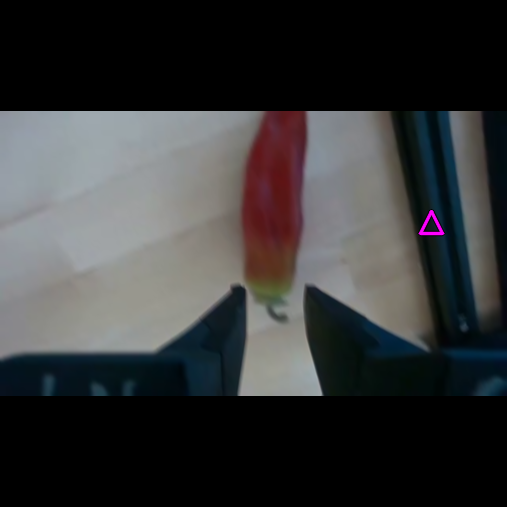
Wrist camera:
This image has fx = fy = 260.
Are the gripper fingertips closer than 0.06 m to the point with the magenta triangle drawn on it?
No
